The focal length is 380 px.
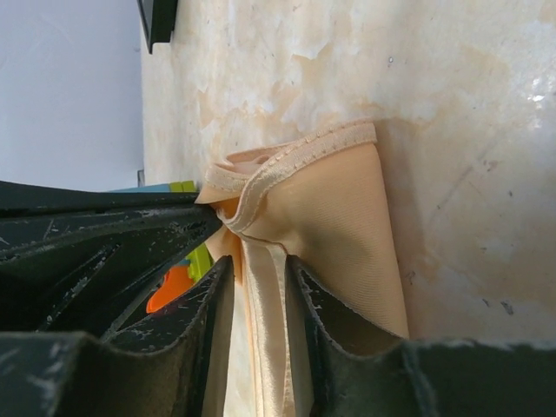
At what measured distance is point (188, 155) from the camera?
1.090 ft

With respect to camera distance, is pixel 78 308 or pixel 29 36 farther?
pixel 29 36

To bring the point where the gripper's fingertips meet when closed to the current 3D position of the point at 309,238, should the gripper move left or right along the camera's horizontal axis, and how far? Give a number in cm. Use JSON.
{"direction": "right", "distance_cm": 1.8}

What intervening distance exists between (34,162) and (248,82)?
1.829 ft

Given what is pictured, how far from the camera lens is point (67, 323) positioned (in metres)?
0.13

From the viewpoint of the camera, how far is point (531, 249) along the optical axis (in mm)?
78

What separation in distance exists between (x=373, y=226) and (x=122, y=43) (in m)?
0.59

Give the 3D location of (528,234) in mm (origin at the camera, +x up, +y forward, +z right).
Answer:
(-5, 78, 52)

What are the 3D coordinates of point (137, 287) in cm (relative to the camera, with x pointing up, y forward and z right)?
(-3.0, 14.3, -5.4)

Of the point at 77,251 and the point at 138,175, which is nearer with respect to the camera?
the point at 77,251

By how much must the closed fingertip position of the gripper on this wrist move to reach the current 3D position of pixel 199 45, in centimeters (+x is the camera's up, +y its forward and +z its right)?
(14.0, 12.4, -5.0)

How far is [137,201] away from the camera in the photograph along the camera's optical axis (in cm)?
13.1

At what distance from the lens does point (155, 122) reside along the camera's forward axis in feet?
1.57

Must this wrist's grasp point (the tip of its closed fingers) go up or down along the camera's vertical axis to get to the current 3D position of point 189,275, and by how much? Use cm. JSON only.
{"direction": "down", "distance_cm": 3.4}

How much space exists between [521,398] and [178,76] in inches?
13.87

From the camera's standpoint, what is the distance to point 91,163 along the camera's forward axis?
25.34 inches

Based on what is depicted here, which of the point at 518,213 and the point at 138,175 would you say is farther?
the point at 138,175

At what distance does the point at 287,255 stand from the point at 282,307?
26 mm

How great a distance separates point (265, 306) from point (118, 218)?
6.5cm

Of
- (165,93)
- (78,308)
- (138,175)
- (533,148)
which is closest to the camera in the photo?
(533,148)

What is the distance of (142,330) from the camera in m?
0.08

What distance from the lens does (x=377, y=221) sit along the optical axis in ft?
0.36

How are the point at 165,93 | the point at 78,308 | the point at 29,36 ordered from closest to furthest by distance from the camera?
the point at 78,308
the point at 165,93
the point at 29,36

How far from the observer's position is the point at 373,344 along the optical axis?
0.07 meters

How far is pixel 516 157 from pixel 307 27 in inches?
3.75

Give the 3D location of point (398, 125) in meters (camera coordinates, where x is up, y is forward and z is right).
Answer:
(0.023, 0.107, 0.034)

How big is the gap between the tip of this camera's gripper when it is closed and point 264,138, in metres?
0.07
